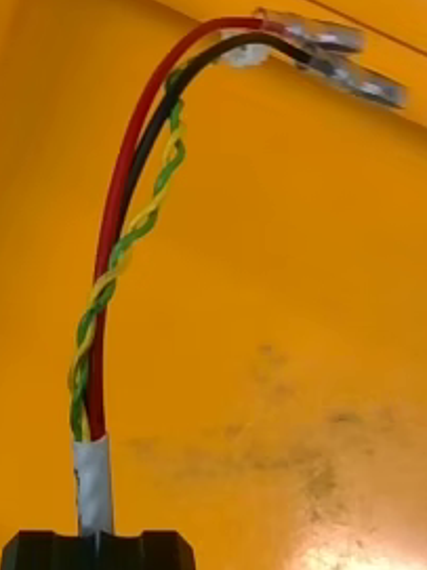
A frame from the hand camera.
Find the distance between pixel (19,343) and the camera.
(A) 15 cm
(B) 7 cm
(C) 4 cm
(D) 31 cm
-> D
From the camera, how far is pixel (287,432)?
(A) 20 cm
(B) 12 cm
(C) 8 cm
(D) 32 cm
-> D
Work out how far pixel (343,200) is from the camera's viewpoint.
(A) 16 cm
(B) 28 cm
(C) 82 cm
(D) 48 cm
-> B
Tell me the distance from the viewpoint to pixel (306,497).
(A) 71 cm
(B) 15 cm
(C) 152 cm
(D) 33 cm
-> D
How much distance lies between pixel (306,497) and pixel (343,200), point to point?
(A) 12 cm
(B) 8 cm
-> A
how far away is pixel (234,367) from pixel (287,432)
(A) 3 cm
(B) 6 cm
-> A
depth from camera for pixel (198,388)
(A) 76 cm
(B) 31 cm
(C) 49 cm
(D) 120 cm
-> B
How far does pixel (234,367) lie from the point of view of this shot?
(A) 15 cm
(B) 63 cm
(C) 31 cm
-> C
